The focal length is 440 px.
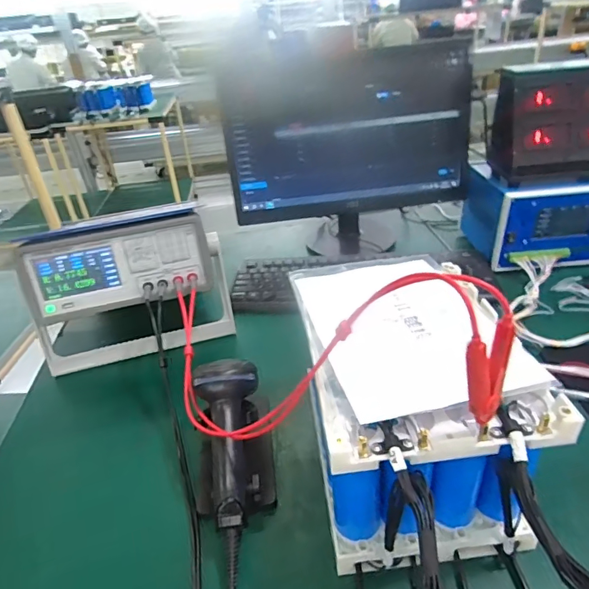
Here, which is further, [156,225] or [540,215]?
[540,215]

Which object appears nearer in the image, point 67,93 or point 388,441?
point 388,441

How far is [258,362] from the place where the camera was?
67.6 cm

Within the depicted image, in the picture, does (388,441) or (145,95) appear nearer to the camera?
(388,441)

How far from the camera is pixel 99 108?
7.912ft

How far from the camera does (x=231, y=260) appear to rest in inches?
36.48

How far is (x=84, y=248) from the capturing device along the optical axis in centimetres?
56.7

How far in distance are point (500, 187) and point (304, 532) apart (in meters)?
0.599

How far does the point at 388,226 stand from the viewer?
0.996 meters

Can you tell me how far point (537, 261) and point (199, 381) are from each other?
58.4cm

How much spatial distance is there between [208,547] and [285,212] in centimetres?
58.3

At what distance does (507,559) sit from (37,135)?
2.629m

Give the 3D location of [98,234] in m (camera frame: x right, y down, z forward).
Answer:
(-0.251, -0.077, 0.568)

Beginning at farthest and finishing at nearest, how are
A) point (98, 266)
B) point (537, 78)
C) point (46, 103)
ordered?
point (46, 103) → point (537, 78) → point (98, 266)

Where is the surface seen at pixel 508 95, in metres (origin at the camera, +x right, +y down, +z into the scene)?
(0.325, -0.303, 0.676)

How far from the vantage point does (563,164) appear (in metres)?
0.688

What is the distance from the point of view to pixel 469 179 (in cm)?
80.2

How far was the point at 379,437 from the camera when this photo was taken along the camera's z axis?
0.318 meters

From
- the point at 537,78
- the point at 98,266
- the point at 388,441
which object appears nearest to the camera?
the point at 388,441

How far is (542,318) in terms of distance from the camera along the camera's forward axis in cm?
66.6

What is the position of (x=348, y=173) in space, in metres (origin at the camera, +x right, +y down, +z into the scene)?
(0.101, -0.224, 0.824)

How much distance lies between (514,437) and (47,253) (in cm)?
54.3

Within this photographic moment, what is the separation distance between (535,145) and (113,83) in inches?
94.31
